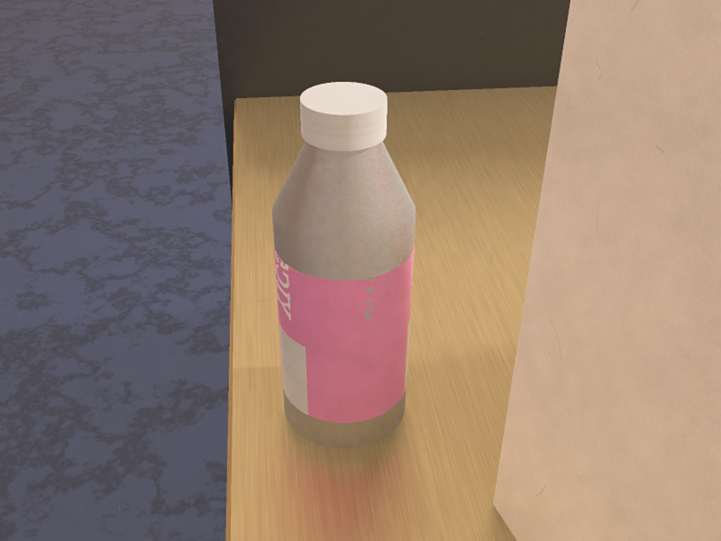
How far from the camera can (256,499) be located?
30.6 centimetres

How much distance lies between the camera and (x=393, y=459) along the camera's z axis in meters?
0.324

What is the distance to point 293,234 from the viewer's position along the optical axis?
0.279 metres

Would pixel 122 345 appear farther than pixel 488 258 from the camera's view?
Yes

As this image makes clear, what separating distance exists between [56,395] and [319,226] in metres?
1.135

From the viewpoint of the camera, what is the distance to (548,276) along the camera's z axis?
0.235 metres

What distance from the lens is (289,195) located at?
0.922ft

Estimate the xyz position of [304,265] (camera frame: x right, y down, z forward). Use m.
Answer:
(-0.020, -0.002, 0.282)

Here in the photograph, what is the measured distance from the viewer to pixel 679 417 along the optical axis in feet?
0.628

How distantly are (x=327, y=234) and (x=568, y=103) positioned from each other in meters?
0.098

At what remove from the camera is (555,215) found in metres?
0.225

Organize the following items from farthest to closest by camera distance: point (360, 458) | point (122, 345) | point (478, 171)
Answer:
1. point (122, 345)
2. point (478, 171)
3. point (360, 458)

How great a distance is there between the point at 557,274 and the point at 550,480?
0.241 feet

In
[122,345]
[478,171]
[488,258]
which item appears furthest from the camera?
[122,345]

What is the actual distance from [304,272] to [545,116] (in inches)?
15.56

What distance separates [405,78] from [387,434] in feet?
1.296

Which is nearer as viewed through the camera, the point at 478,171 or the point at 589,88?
the point at 589,88

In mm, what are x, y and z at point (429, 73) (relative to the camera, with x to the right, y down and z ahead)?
(57, -164, 656)

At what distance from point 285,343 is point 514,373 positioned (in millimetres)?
95

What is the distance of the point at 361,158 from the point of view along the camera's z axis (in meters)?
0.270

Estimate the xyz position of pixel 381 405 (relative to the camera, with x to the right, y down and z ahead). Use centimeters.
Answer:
(0.9, 5.5, 32.1)

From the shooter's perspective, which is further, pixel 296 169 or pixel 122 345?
pixel 122 345

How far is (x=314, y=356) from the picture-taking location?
0.304m
